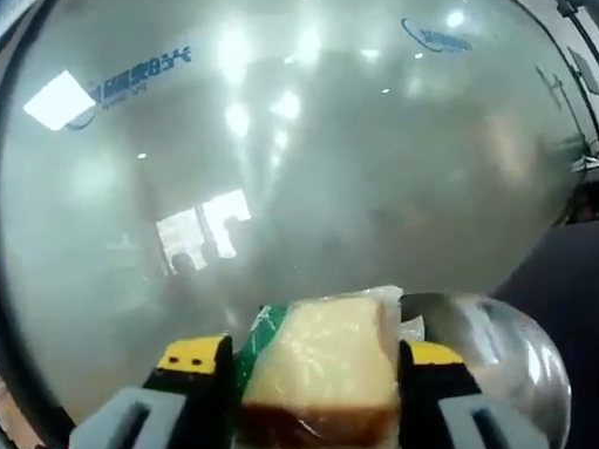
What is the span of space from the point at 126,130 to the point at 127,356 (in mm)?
294

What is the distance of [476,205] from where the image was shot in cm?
34.8

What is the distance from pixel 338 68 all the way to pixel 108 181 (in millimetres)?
352

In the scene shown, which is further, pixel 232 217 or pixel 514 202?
pixel 514 202

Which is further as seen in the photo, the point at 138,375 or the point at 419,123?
the point at 419,123

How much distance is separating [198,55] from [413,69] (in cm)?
35.2

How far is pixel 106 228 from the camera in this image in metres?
0.24

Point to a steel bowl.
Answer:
[503,347]

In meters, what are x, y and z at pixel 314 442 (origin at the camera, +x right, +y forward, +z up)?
(0.005, 0.070, -0.086)

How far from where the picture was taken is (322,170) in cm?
29.5

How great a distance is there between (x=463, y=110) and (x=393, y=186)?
258 mm

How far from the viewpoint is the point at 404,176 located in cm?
31.9

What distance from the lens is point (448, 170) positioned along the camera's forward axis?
33.8 cm

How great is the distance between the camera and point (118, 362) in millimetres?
226

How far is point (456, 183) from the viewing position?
340 mm

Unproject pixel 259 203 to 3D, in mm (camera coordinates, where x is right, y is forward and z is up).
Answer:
(-45, 278, 24)

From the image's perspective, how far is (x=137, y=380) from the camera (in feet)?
0.75
